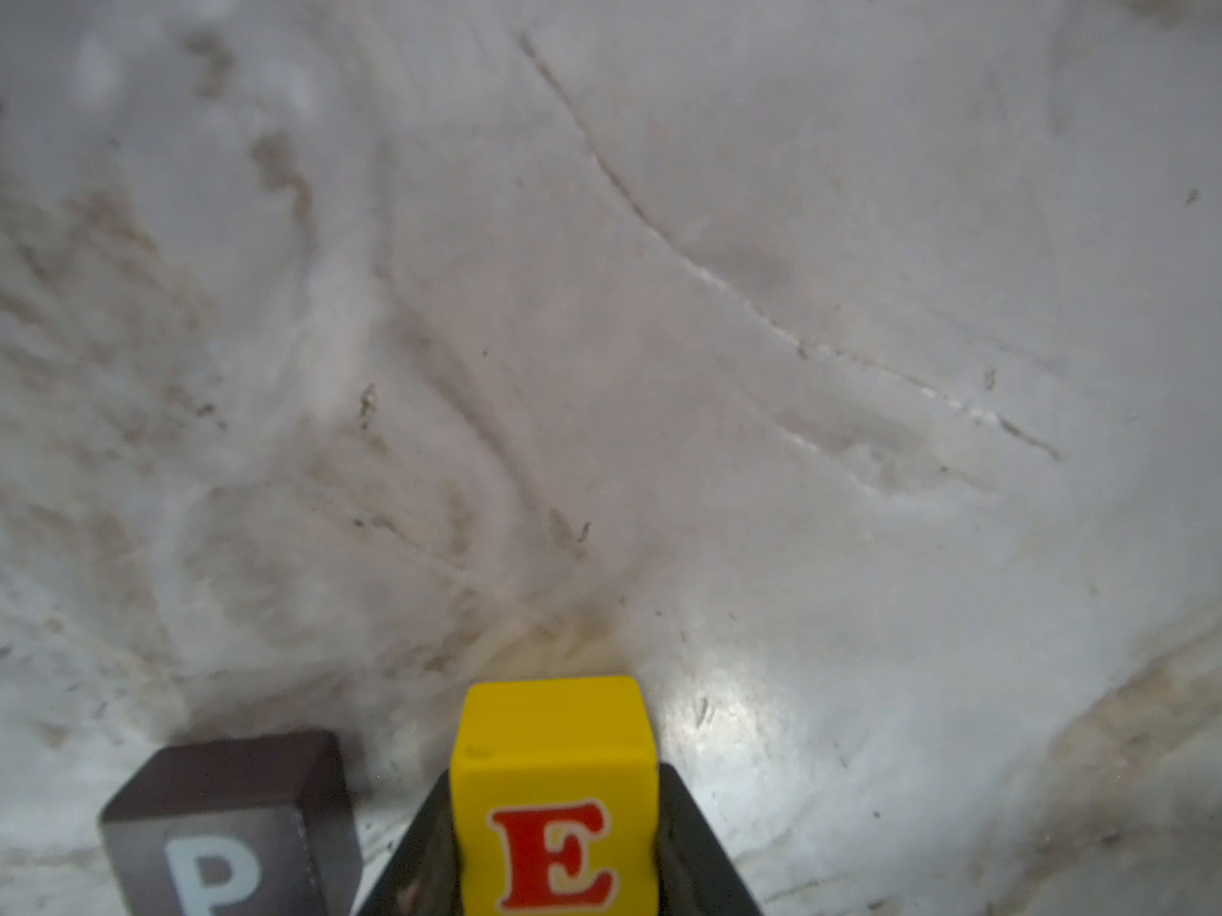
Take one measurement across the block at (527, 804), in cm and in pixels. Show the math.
Real size ≈ 2.9 cm
Edges: (453, 809), (657, 798)
Size in pixels = √((657 − 453)² + (809 − 798)²) = 204 px
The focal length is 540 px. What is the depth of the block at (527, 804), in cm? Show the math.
Distance = focal length × real size ÷ size in pixels = 540 × 2.9 ÷ 204 = 7.7 cm
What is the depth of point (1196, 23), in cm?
7.3
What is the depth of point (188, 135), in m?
0.07
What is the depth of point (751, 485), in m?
0.09
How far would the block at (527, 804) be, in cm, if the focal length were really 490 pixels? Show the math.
Distance = focal length × real size ÷ size in pixels = 490 × 2.9 ÷ 204 = 7.0 cm
